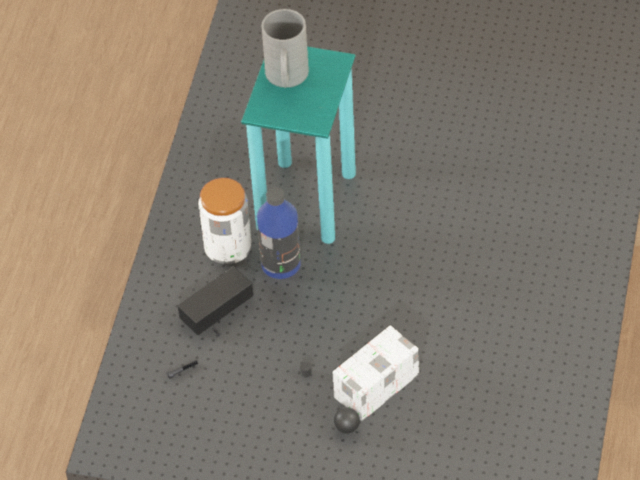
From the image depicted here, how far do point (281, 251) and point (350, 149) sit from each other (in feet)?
0.817

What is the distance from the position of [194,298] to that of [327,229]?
265 millimetres

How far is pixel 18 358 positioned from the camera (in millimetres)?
4733

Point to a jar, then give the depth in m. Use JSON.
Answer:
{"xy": [225, 221], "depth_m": 3.816}

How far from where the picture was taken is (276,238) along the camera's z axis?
3803 millimetres

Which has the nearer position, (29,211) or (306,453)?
(306,453)

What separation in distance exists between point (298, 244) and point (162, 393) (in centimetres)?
34.8

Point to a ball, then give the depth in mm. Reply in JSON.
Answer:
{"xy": [346, 420], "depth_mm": 3661}

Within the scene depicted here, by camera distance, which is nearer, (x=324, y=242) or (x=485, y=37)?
(x=324, y=242)

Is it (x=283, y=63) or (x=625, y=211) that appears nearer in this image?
(x=283, y=63)

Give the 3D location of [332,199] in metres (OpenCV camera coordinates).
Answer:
(0.021, -0.069, 3.851)

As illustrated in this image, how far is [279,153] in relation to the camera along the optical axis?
4017 mm

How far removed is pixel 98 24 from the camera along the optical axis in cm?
531.4

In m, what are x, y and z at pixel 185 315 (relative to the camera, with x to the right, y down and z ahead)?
(-0.226, 0.127, 3.814)

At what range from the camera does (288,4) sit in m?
4.290

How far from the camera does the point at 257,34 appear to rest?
4.245m

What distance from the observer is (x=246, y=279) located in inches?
151.37

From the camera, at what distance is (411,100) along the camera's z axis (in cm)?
413.0

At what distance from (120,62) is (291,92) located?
1546 millimetres
